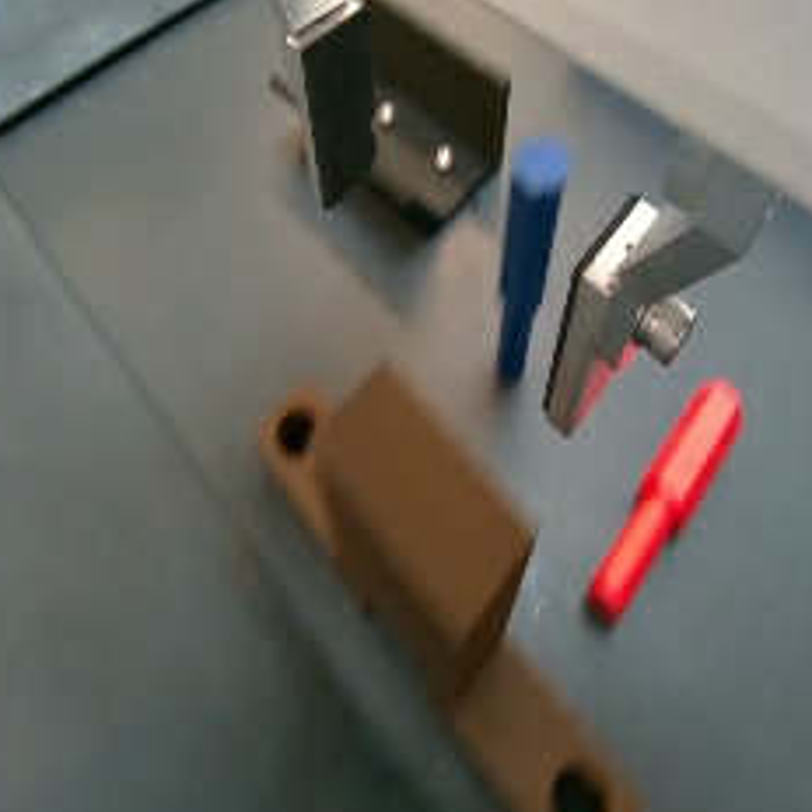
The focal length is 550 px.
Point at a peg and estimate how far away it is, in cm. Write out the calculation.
Pixel: (530, 250)
Opposite edges: (502, 258), (546, 267)
Apparent size = √((546 - 502)² + (267 - 258)²) = 45 px
Actual size ≈ 1.8 cm
Depth = focal length × actual size / apparent size = 550 × 1.8 / 45 = 22.0 cm
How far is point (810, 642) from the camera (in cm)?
22.6
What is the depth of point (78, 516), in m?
0.201
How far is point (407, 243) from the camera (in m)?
0.325
